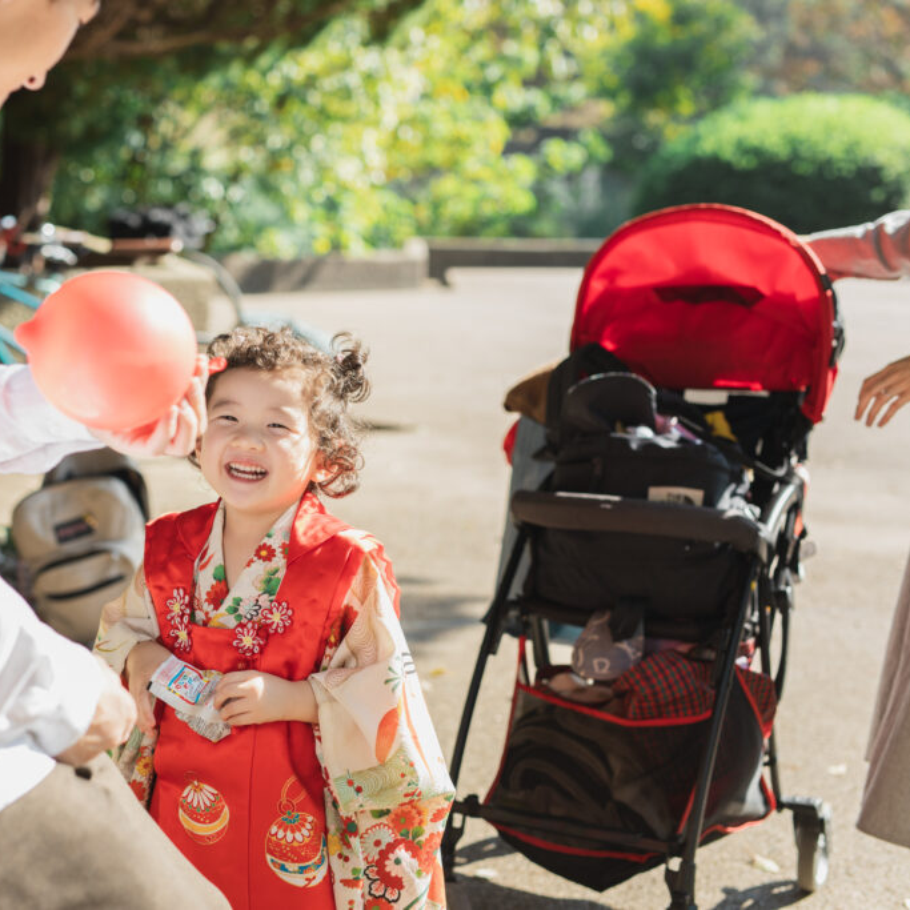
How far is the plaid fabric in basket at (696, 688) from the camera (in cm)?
321.3
